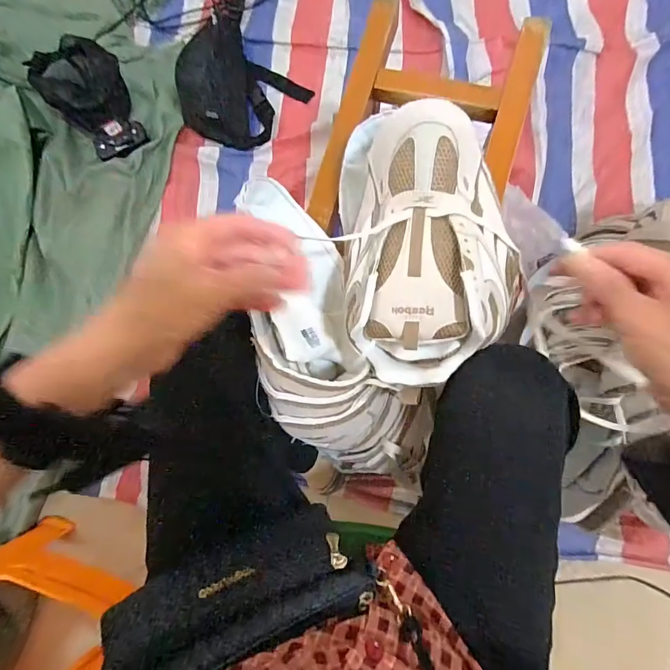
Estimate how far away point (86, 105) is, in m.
0.786
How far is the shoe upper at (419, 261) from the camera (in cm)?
35.5
